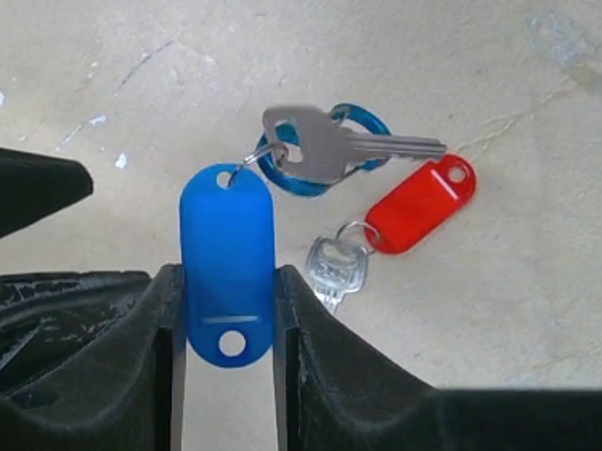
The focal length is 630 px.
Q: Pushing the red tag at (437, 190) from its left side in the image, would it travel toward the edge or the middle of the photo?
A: The edge
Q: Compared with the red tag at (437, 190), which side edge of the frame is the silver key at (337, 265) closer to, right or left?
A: Left
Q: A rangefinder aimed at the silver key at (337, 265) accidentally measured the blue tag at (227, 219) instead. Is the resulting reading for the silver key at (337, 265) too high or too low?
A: Too low
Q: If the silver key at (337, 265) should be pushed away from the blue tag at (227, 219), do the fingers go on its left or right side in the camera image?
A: Left
